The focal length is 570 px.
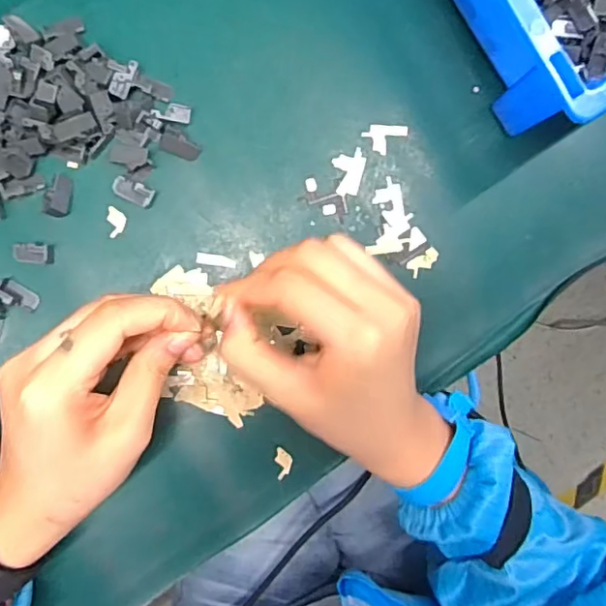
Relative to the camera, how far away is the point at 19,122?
0.30 meters

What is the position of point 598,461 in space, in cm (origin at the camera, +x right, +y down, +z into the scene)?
(57.0, 30.5, 110.8)

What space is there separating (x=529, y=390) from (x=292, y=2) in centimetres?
94.0

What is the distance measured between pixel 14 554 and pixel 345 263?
20.7 cm

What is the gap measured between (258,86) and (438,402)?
0.21m

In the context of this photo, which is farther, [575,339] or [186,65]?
[575,339]

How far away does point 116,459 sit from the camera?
268 millimetres

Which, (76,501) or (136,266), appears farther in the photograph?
(136,266)

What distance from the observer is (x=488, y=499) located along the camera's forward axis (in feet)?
1.00

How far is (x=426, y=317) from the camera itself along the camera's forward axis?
13.58 inches

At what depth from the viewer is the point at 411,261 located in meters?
0.34

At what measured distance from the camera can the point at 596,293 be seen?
1095 mm

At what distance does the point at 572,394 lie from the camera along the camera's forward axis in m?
1.09

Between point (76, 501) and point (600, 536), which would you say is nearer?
point (76, 501)

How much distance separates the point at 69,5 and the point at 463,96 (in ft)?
0.76

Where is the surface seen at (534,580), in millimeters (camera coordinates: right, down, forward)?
(139, 166, 345)

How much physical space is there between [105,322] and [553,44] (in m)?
0.25

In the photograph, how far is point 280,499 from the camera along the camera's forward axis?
334 mm

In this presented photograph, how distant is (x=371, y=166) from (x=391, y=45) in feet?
0.24

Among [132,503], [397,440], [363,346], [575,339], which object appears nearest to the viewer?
[363,346]

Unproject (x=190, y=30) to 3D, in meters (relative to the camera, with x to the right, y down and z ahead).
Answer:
(-0.064, -0.155, 0.326)

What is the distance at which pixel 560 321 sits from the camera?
3.583 feet

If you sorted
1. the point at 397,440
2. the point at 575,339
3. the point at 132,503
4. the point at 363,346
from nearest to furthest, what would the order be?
the point at 363,346 < the point at 397,440 < the point at 132,503 < the point at 575,339
